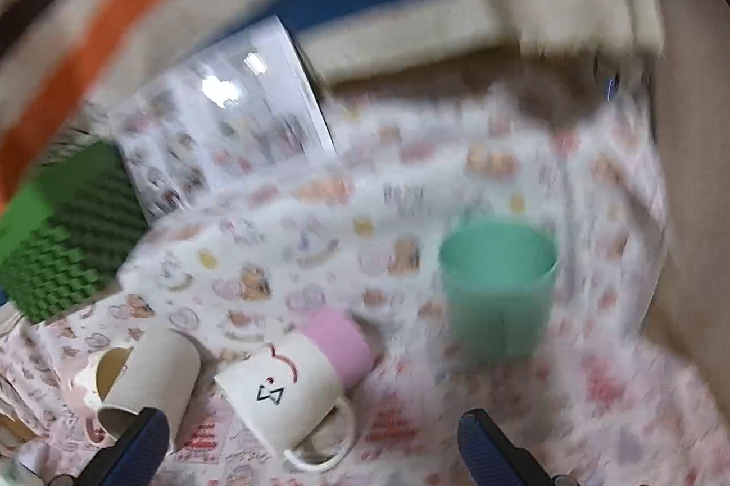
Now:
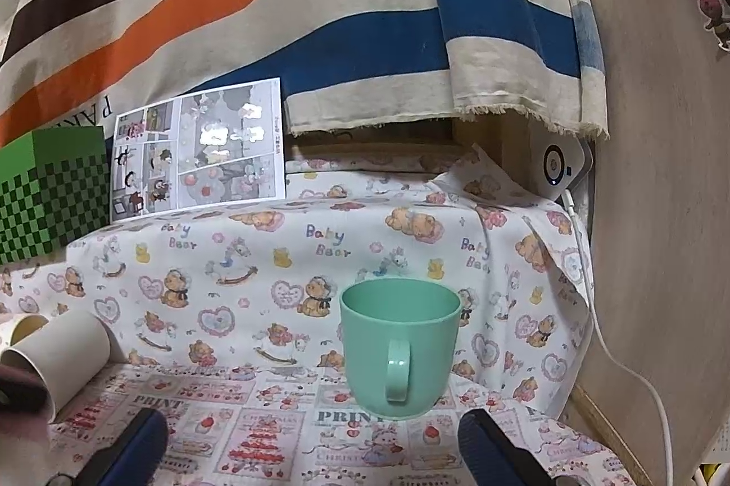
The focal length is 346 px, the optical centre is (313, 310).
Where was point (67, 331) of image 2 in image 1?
[154, 362]
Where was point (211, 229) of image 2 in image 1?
[277, 216]
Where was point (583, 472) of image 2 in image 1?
[671, 395]
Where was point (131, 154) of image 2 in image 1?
[144, 149]
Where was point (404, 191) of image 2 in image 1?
[459, 114]
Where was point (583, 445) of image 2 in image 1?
[669, 366]
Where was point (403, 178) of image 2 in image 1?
[451, 98]
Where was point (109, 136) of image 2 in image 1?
[111, 140]
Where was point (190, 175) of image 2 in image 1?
[219, 151]
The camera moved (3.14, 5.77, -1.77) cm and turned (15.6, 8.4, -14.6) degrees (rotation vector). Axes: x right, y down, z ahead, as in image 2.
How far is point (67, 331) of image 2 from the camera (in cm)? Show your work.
Match in image 1: (154, 362)
Lens distortion: too large to triangulate
Depth by eye ≈ 27.6 cm
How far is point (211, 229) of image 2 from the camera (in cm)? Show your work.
Match in image 1: (277, 216)
Lens distortion: small
Without the rotation = (277, 216) rotated by (-15.6, -8.4, 14.6) degrees = (240, 298)
Disparity in y = 298 - 229 = 69 px
Pixels from centre = 298 - 310 = -12 px
Depth = (focal length * move down - pixels from centre * move ahead) / disparity = (346 * 5.77 - (-12) * (-1.77)) / 69 = (1996.42 - 21.24) / 69 = 1975.18 / 69 = 28.6 cm
